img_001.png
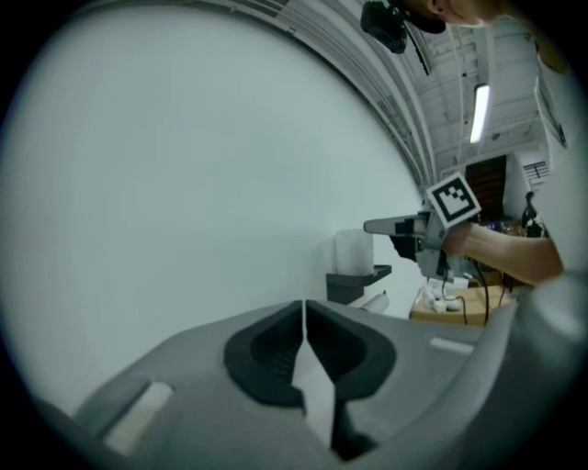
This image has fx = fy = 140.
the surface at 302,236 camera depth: 24.4 centimetres
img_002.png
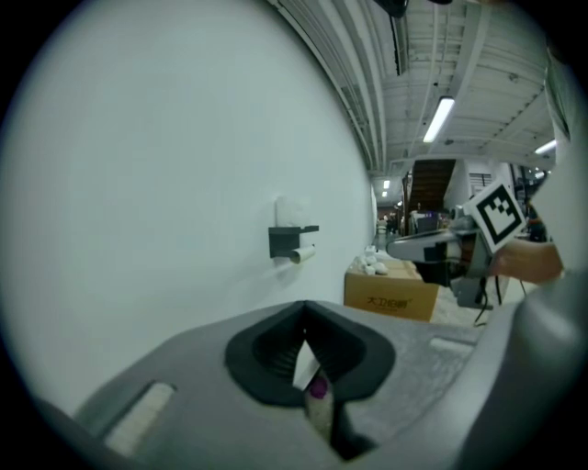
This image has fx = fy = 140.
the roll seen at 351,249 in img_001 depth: 27.7 centimetres
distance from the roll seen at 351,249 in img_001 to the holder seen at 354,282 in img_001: 6.8 centimetres
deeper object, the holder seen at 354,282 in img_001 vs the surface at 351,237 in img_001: The surface at 351,237 in img_001
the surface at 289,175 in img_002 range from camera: 47.5 centimetres
